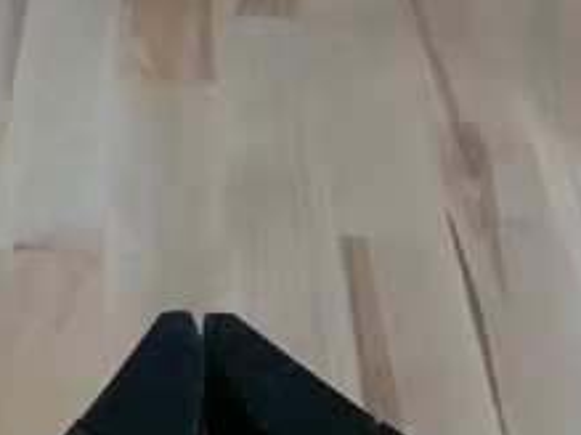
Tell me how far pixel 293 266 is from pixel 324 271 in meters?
0.012

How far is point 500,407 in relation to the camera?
0.984ft

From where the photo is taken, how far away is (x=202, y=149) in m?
0.350

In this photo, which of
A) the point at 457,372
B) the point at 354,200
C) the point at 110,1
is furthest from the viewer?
the point at 110,1

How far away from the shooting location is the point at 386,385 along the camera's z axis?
11.67 inches

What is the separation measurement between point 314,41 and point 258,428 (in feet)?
1.117

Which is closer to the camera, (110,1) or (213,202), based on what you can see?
(213,202)

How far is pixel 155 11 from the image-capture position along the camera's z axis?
0.399 metres

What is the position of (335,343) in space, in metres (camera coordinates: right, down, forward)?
(0.014, 0.043, 0.303)

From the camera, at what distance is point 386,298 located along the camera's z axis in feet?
1.046

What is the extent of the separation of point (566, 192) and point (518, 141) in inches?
1.16

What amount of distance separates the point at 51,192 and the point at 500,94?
20.2 centimetres

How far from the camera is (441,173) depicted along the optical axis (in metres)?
0.363

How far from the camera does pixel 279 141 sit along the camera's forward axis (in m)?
0.359

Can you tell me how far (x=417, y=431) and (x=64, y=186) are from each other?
0.506 feet

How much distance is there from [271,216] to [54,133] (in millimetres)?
94

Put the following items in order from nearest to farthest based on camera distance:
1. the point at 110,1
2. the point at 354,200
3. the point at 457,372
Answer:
the point at 457,372 < the point at 354,200 < the point at 110,1

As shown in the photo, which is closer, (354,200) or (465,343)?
(465,343)

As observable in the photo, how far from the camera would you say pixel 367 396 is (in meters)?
0.293

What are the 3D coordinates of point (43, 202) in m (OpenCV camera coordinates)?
(-0.093, -0.006, 0.318)

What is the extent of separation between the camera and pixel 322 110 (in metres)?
0.375

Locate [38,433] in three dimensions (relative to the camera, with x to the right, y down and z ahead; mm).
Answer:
(-79, 68, 262)
